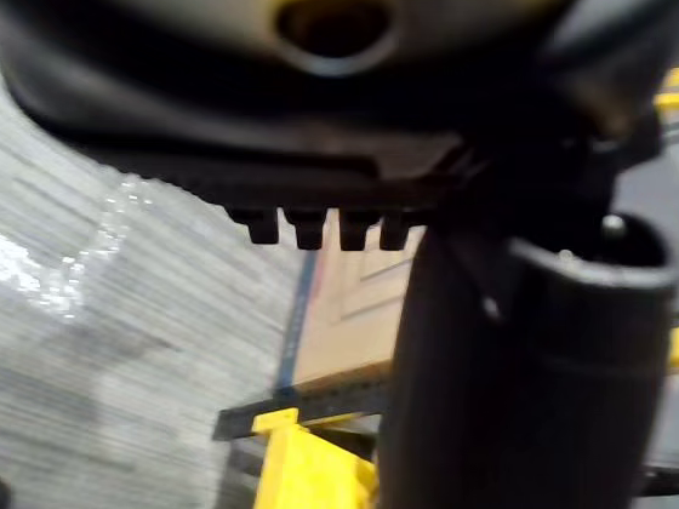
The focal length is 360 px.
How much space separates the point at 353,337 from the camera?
0.670 m

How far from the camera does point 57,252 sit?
2.065ft

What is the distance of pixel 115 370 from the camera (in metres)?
0.627

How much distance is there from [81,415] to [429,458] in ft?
2.281

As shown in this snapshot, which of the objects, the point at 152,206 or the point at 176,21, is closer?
the point at 176,21

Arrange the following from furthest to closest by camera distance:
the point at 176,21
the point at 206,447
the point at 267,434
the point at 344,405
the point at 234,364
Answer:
the point at 234,364
the point at 206,447
the point at 267,434
the point at 344,405
the point at 176,21

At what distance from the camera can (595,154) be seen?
5.4 centimetres

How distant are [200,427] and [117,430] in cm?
15.6

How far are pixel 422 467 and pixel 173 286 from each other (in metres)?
0.801

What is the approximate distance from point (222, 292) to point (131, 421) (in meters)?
0.328

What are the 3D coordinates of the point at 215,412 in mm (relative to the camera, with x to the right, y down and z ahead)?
(-260, 331, 741)

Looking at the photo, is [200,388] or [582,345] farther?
[200,388]

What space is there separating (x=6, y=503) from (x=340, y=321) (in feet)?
1.841

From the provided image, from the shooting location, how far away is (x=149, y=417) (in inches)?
25.23

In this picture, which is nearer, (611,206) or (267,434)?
(611,206)

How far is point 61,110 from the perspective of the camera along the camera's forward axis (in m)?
0.054

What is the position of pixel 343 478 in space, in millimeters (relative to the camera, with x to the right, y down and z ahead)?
(7, 388, 611)

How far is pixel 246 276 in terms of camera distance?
94.1 centimetres

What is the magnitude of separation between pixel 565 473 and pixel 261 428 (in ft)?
2.085

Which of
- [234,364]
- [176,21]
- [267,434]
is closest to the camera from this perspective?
[176,21]

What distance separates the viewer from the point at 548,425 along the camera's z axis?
1.91 inches

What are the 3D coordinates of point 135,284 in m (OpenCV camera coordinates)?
(-0.404, 0.060, 0.712)

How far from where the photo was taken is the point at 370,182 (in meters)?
0.063
